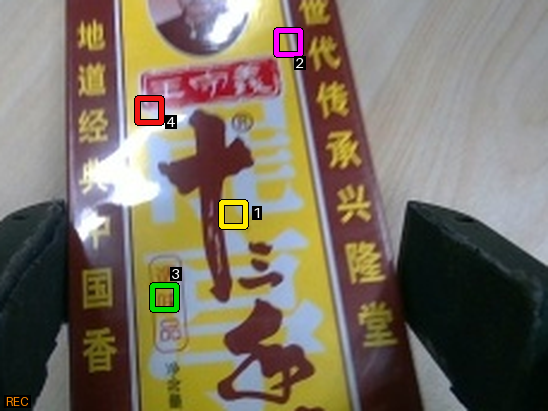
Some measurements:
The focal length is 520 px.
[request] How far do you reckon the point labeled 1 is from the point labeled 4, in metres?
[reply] 0.027 m
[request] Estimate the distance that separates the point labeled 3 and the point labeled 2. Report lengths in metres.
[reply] 0.057 m
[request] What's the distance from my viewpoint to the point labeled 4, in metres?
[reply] 0.100 m
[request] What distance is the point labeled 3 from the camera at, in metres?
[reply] 0.089 m
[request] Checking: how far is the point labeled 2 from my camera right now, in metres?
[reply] 0.107 m
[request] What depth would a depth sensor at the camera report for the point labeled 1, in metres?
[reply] 0.095 m
